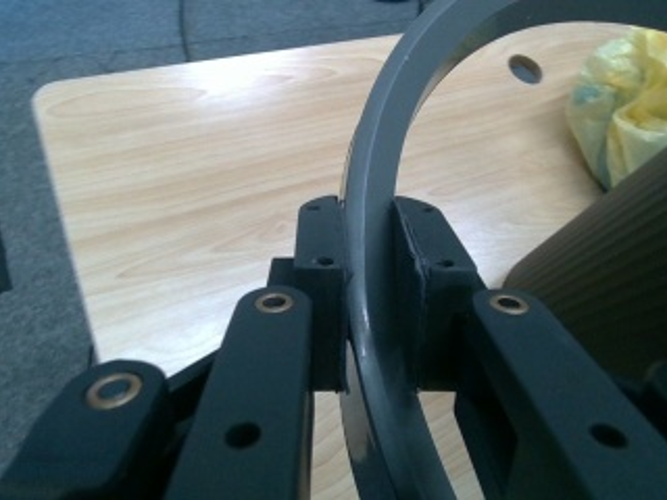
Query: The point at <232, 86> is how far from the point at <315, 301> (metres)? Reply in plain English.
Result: The point at <232, 86> lies at a distance from the point at <315, 301> of about 0.426 metres.
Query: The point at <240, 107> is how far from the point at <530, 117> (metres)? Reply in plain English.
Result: The point at <240, 107> lies at a distance from the point at <530, 117> of about 0.341 metres.
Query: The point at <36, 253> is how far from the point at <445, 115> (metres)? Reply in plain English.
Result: The point at <36, 253> lies at a distance from the point at <445, 115> of about 0.884 metres.
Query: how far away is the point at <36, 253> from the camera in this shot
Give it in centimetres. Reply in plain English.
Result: The camera sees the point at <36, 253> at a depth of 95.1 centimetres.
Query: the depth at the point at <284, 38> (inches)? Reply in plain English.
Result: The point at <284, 38> is at a depth of 53.9 inches.
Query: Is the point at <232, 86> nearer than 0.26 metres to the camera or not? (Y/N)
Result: N
